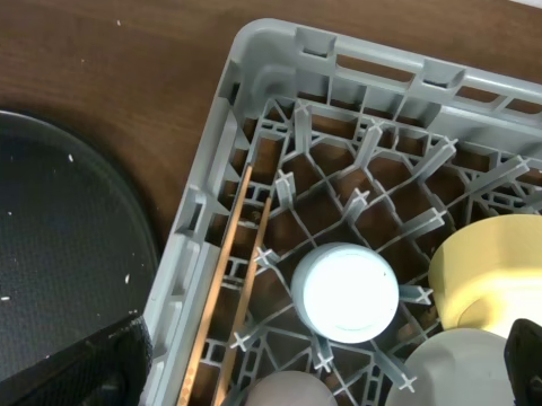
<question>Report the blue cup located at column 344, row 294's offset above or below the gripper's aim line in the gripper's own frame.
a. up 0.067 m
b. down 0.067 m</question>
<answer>b.</answer>
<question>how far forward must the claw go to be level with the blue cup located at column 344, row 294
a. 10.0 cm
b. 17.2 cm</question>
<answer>a.</answer>
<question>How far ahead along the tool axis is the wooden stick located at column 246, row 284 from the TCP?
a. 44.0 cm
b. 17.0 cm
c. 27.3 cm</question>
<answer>b.</answer>
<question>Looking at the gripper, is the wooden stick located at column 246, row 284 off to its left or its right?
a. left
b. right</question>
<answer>a.</answer>
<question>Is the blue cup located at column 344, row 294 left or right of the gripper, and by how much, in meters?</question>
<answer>Right 0.012 m.</answer>
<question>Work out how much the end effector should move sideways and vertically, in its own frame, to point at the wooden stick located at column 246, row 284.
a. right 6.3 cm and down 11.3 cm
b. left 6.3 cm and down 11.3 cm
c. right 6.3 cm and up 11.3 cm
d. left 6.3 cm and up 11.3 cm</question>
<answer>b.</answer>
